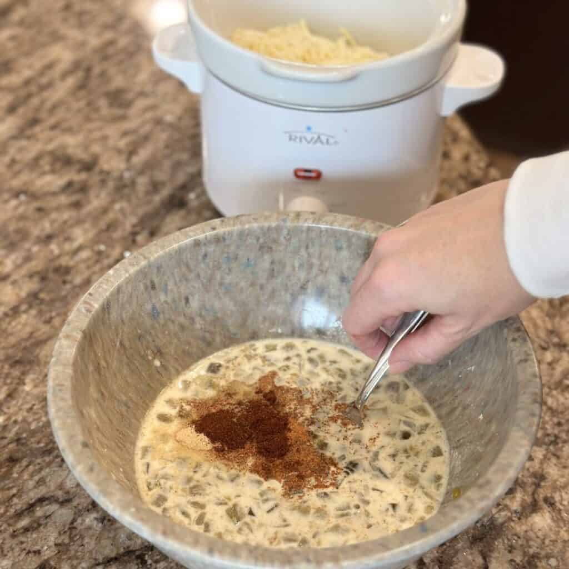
| the metal fork near column 384, row 362 z distance from camera (m) | 0.704 |
